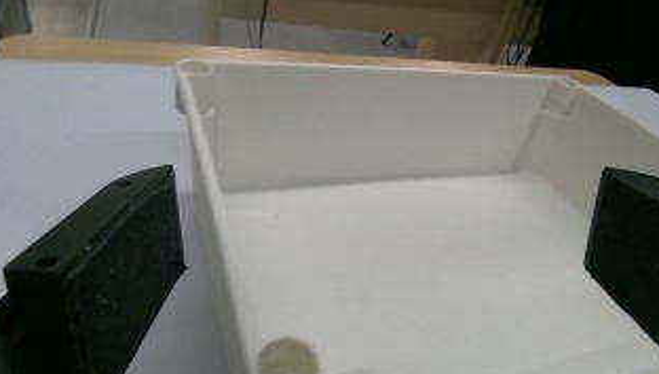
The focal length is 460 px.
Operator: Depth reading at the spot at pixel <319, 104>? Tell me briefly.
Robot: Close to 283 millimeters.
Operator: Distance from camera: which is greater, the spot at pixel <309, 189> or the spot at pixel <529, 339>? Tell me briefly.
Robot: The more distant is the spot at pixel <309, 189>.
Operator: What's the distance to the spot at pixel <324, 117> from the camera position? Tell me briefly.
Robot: 289 millimeters, roughly.
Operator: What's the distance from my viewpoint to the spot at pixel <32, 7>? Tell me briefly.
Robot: About 2046 millimeters from the camera.
